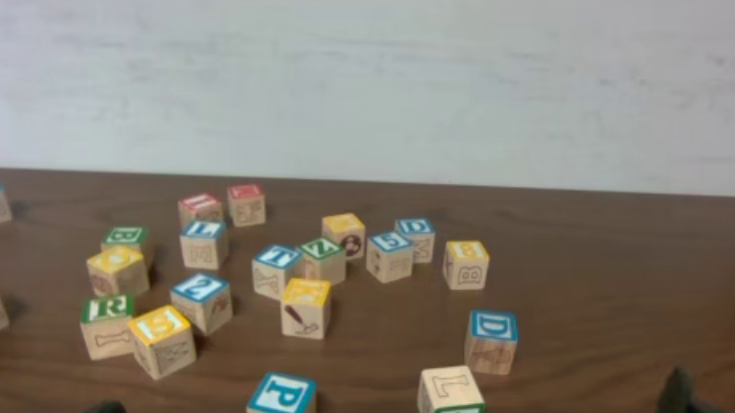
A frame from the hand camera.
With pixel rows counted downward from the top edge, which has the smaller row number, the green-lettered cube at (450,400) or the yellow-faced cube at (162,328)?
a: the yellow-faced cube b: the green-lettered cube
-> a: the yellow-faced cube
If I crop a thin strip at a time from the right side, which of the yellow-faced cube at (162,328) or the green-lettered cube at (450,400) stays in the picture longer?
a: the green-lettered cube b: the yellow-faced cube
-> b: the yellow-faced cube
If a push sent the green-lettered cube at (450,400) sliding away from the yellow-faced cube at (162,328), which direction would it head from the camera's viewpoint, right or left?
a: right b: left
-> a: right
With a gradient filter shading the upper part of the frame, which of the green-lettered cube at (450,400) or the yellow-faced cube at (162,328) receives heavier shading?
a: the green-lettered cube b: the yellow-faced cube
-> b: the yellow-faced cube
